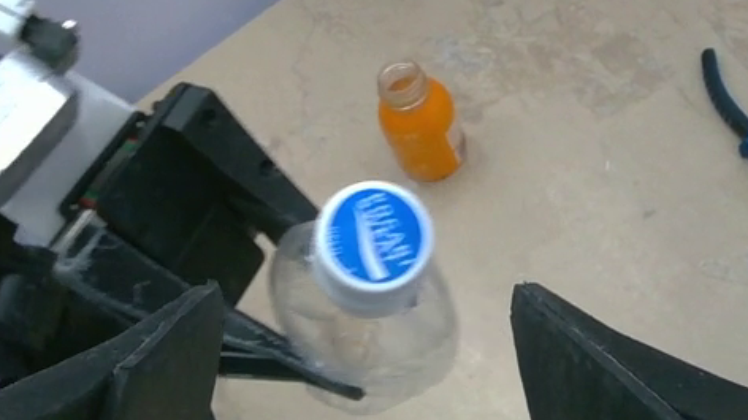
The small orange bottle is on the left or the right of the end effector?
right
gap between jaw tips and the blue cap at 373,225 (m)? No need to be exact. Just the number.
0.03
Estimate how far from the lens the small orange bottle is. Report lengths in m. No need to be exact. Just the number.
0.55
